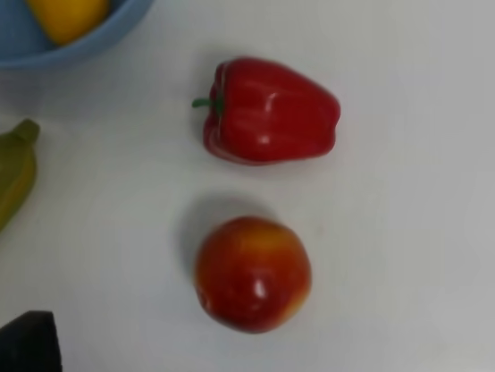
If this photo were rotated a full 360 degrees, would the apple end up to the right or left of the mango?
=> Right.
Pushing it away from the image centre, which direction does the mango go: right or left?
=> Left.
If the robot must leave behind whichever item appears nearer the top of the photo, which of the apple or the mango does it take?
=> The apple.
